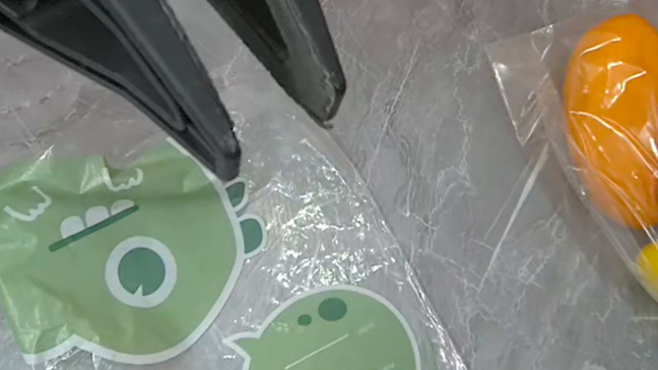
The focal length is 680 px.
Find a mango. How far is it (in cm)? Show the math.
Pixel: (621, 86)
Edges: (609, 216), (626, 14)
Size in the image = sqrt((626 - 609)**2 + (216 - 14)**2) = 203 px
True size ~ 14.4 cm
Distance = focal length * true size / size in the image = 680 * 14.4 / 203 = 48.2 cm
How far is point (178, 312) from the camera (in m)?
0.445
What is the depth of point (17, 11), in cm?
15.4
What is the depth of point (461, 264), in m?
0.478
